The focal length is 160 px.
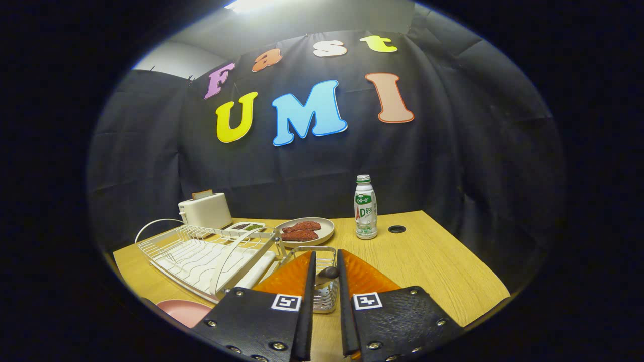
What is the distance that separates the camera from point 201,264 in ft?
0.922

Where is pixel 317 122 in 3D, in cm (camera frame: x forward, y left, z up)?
(62.7, 4.2, 30.3)

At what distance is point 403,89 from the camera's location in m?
0.543

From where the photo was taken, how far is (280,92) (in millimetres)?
651

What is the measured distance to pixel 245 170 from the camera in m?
0.726

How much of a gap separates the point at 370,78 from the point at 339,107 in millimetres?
231

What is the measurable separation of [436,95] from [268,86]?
0.826 metres

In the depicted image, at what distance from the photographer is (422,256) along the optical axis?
27.5cm

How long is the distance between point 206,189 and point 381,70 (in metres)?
1.185

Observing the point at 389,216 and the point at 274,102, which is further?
the point at 274,102

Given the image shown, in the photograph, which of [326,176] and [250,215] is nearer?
[326,176]

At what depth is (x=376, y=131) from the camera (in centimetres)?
59.0

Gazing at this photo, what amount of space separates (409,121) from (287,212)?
0.690 metres

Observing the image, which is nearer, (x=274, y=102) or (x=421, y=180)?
(x=421, y=180)

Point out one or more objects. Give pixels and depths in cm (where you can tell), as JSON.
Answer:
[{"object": "spoon", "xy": [327, 274]}, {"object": "beige plate", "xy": [326, 232]}, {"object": "small wire basket", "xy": [324, 300]}, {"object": "white toaster", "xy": [205, 209], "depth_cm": 50.0}, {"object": "white wire dish rack", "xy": [201, 256]}, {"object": "white drink bottle", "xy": [366, 207], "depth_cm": 40.1}]

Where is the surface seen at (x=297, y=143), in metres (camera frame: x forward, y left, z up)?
(0.662, 0.128, 0.214)

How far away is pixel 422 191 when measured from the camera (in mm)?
604

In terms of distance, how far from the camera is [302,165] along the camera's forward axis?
0.669 meters
